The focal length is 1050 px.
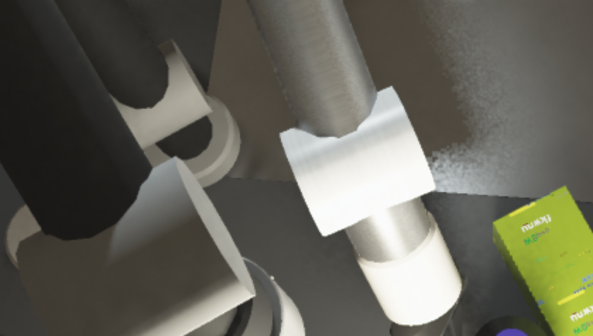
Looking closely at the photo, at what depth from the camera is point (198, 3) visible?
3.643 feet

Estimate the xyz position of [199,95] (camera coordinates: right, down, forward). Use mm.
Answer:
(-81, -61, 910)

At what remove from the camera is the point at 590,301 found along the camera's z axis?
87.4cm

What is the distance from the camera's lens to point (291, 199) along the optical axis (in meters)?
1.026

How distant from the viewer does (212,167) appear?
1.014 metres

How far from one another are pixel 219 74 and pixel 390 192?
16.94 inches

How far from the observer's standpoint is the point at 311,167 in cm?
68.0

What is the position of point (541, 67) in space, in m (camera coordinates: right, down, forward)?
(0.240, -0.099, 1.019)

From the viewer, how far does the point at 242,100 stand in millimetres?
1066

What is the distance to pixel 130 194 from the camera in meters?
0.453

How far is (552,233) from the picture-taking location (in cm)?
89.8
